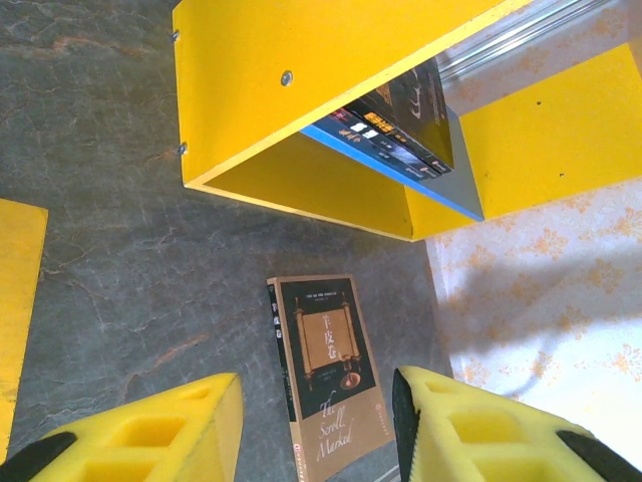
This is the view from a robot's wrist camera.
### What is the Euclidean distance from the gripper fingertips to the top black book (centimetres)? Answer in JSON.
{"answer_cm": 30.1}

